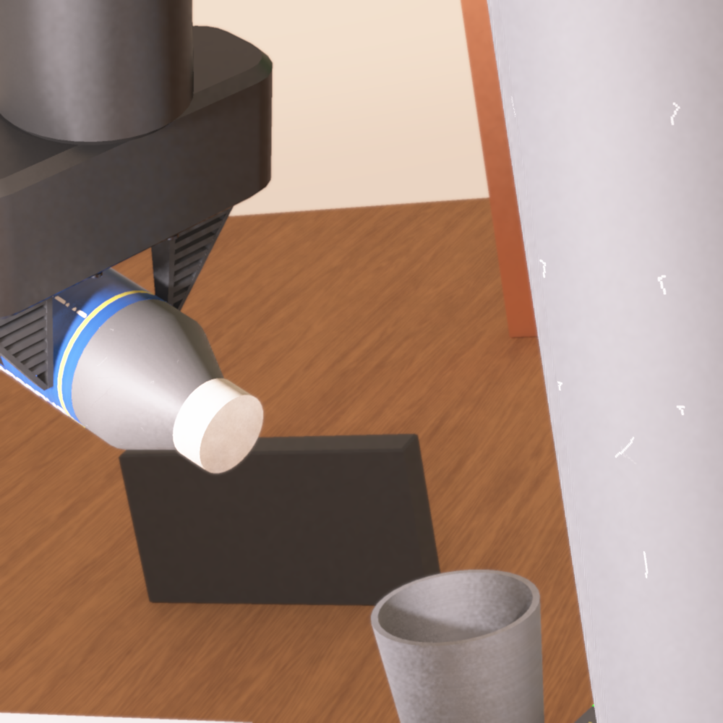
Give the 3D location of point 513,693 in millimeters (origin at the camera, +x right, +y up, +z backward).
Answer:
(63, -138, -815)

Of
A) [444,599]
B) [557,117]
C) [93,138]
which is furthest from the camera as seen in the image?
[444,599]

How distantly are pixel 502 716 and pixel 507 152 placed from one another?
3.257m

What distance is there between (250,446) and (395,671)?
0.181 metres

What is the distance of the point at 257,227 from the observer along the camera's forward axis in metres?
5.518

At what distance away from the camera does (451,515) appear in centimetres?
328.0

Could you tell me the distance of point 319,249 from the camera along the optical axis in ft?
16.918

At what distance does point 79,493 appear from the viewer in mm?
3679

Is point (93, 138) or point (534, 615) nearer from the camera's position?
point (93, 138)

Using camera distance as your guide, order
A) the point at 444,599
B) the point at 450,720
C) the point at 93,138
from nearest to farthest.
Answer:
the point at 93,138, the point at 450,720, the point at 444,599

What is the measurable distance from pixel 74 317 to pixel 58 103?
9.9 cm

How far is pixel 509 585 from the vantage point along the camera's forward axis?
85.4 cm

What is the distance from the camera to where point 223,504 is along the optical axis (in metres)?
3.020

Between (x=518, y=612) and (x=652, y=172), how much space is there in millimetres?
624

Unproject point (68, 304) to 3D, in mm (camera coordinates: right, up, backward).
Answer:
(-103, 20, -684)

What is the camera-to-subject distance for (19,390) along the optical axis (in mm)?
4379

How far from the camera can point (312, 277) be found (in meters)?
4.901

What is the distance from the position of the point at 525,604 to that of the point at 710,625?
58.9cm

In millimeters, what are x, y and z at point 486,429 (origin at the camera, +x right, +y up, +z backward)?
(233, -126, -3652)

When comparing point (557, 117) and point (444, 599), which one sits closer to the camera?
point (557, 117)

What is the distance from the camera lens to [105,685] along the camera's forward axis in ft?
9.453

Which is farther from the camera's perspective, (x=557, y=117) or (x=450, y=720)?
(x=450, y=720)

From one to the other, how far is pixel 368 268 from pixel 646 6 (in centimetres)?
466.0
